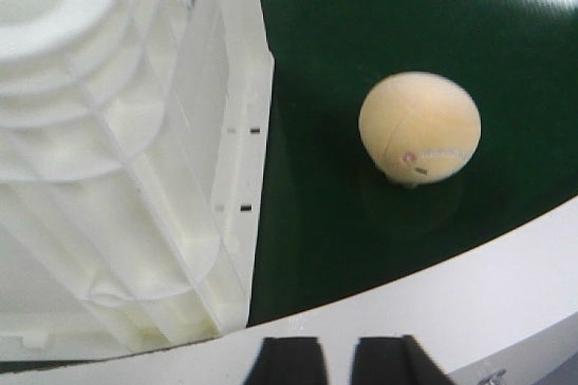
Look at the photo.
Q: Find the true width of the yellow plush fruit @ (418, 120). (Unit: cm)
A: 7.7 centimeters
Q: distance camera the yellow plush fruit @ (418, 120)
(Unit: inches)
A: 13.1 inches
